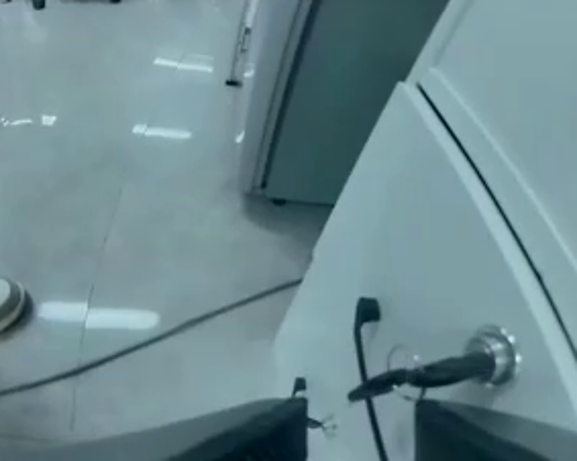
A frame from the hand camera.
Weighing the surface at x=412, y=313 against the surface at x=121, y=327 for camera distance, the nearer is the surface at x=412, y=313.
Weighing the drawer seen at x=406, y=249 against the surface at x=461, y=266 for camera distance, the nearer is the surface at x=461, y=266.
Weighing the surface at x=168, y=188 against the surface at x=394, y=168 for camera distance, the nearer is the surface at x=394, y=168.
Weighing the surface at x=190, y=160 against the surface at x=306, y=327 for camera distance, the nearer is the surface at x=306, y=327.
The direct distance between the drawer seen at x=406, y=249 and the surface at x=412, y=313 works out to 3.2 centimetres.
